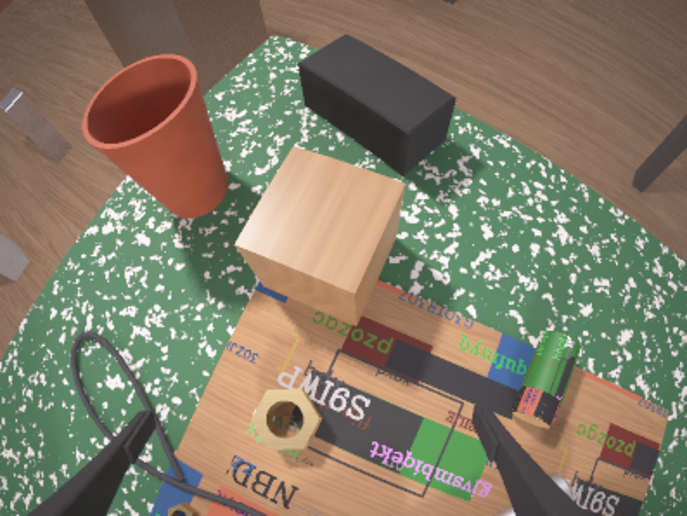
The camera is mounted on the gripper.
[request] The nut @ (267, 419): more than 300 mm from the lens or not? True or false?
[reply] False.
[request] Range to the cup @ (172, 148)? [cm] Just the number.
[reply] 19.5
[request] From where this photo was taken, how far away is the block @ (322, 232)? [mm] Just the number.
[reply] 189
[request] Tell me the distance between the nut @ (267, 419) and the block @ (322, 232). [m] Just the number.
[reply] 0.102
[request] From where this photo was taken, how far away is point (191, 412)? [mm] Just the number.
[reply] 219
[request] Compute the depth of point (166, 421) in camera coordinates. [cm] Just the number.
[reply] 21.7
